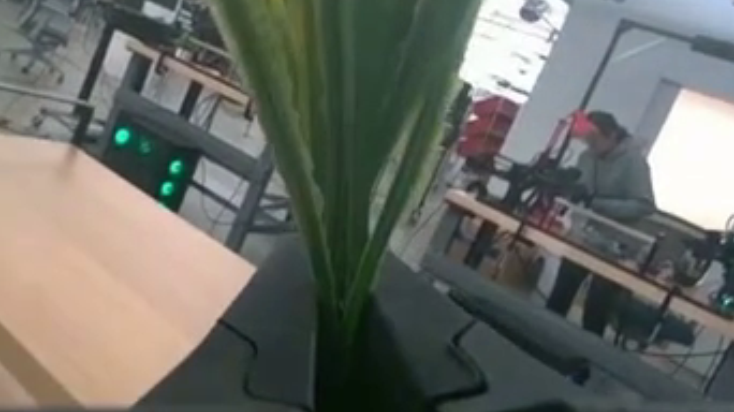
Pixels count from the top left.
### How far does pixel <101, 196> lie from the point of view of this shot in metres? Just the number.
0.40

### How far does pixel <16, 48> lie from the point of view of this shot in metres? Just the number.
3.71

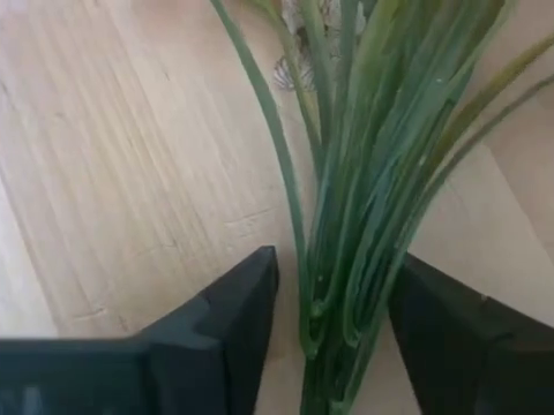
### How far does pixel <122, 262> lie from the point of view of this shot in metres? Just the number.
0.10

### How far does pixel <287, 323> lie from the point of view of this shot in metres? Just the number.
0.10

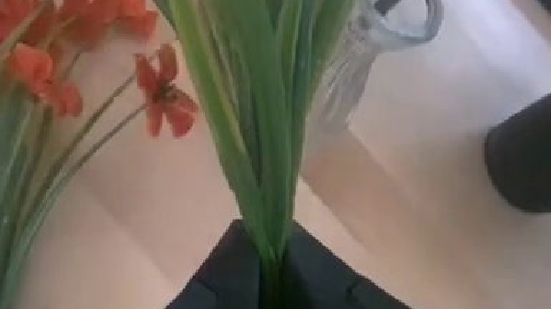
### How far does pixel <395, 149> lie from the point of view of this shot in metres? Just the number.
0.30

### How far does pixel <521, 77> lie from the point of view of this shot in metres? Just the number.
0.37

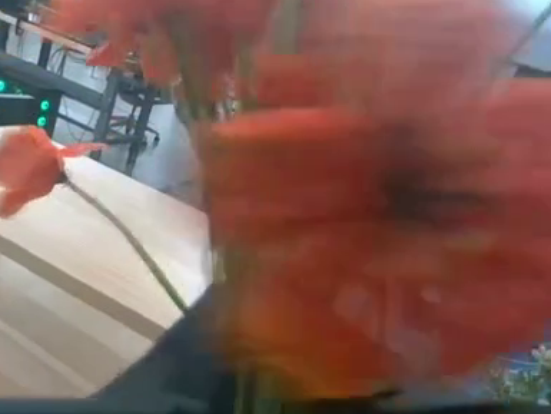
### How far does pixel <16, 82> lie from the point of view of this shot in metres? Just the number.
2.94

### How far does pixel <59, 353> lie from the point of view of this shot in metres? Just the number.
0.39

